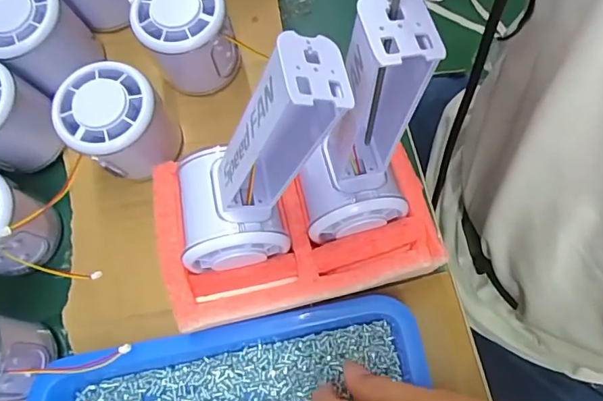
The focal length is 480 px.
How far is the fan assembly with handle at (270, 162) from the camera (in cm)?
22.3
